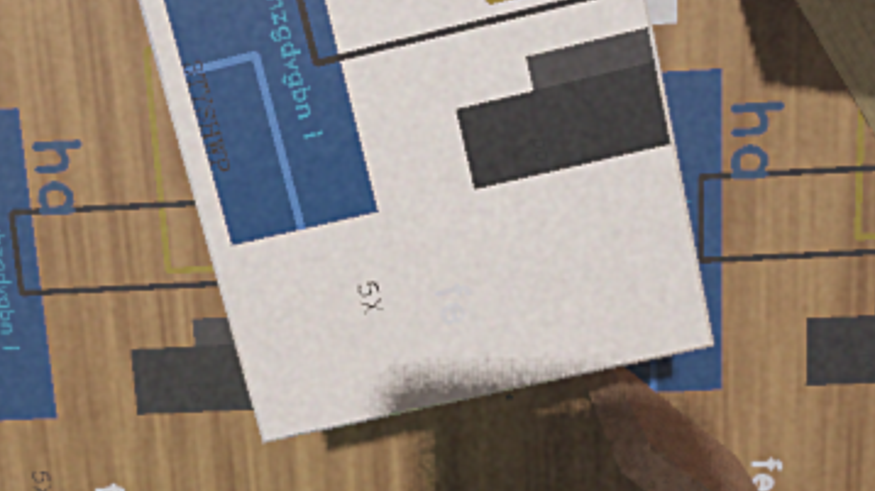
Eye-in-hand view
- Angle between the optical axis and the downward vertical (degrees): 14
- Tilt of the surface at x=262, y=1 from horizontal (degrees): 0
